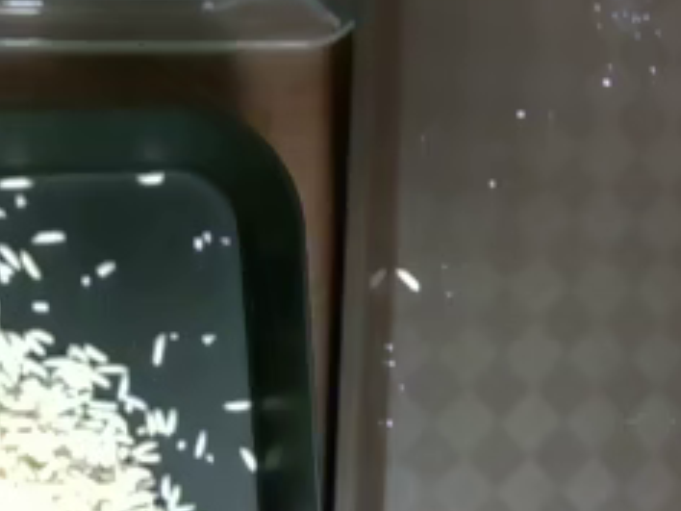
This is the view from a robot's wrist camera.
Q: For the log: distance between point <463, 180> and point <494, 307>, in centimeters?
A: Best guess: 3.3 centimeters.
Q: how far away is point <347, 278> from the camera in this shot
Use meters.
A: 0.228 meters.
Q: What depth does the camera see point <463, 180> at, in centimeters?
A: Its depth is about 23.4 centimeters.
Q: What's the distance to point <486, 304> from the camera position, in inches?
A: It's 9.3 inches away.
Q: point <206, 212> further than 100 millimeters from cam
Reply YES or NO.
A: YES
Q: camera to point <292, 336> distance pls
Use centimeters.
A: It's roughly 22.1 centimeters from the lens.
